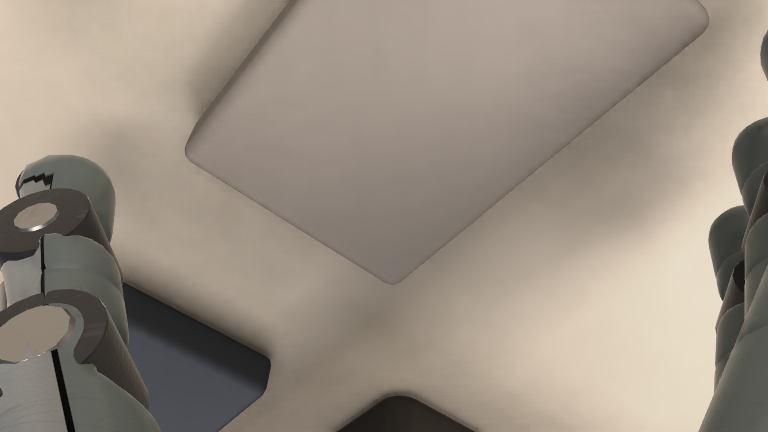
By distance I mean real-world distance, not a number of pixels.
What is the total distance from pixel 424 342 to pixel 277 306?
44 mm

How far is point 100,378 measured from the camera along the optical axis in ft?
0.261

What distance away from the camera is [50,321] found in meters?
0.085

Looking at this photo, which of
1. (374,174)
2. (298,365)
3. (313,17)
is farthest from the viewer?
(298,365)

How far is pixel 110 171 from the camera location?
16.0cm

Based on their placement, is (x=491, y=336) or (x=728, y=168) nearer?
(x=728, y=168)

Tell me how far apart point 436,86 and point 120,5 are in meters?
0.066

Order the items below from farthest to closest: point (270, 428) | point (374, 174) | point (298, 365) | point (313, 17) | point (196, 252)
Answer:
point (270, 428) → point (298, 365) → point (196, 252) → point (374, 174) → point (313, 17)

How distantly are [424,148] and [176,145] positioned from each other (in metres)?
0.059

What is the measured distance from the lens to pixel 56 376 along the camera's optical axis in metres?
0.078

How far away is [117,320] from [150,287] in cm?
9.4

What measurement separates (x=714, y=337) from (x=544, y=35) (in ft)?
0.381

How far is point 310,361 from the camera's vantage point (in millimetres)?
203

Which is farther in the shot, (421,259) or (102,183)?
(421,259)

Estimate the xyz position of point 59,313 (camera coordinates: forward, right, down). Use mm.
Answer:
(86, -42, 13)

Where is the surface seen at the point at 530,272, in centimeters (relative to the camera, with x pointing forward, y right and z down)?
(17.7, 3.9, 1.5)

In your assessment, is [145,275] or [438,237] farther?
[145,275]

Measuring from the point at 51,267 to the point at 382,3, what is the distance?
0.226 ft

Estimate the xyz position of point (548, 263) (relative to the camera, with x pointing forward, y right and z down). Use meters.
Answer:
(0.174, 0.043, 0.012)

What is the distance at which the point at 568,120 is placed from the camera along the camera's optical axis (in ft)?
0.432

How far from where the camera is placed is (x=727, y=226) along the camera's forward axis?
0.405 feet

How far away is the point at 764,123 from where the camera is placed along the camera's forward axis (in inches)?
4.41

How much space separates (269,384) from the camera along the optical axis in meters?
0.210
